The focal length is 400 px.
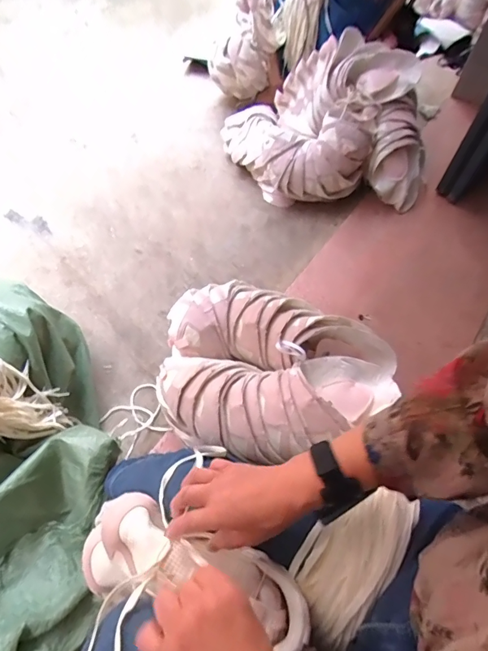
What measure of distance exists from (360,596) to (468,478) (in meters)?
0.179

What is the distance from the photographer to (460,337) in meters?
1.156

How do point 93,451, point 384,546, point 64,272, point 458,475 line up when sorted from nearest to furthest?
point 458,475 < point 384,546 < point 93,451 < point 64,272

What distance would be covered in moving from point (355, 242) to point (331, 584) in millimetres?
1083

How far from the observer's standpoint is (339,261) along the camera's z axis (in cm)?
126.1

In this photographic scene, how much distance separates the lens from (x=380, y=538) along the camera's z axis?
16.24 inches

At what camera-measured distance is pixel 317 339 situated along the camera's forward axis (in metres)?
0.847

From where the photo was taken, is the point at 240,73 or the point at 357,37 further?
the point at 240,73

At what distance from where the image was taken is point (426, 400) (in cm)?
34.9

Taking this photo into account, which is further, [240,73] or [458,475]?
[240,73]

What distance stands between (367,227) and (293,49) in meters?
0.773

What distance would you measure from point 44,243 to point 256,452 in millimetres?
1045

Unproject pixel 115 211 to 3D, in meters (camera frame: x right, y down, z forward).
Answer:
(-0.449, -0.397, 1.409)

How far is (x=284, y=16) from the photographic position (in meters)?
1.457

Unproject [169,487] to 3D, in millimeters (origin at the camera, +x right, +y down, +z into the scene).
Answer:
(-90, 197, 491)

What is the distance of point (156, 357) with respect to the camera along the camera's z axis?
107.5 cm

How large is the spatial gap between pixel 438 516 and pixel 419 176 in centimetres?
129.4

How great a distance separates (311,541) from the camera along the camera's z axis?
43.4 centimetres

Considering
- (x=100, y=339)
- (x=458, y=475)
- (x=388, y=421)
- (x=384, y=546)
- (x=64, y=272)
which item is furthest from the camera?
(x=64, y=272)

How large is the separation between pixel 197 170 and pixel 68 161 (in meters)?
0.512

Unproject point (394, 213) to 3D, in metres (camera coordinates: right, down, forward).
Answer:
(0.518, -0.386, 1.389)

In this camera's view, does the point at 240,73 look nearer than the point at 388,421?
No

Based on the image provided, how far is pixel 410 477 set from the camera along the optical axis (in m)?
0.353
